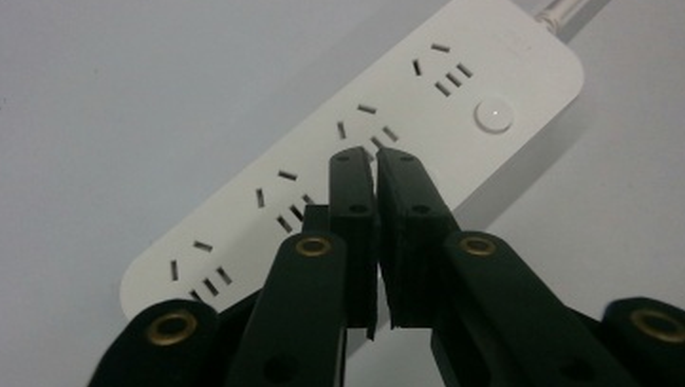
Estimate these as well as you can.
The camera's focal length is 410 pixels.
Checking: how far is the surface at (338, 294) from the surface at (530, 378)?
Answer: 2.9 centimetres.
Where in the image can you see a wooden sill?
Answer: Can't see any wooden sill.
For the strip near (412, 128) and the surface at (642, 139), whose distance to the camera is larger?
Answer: The surface at (642, 139).
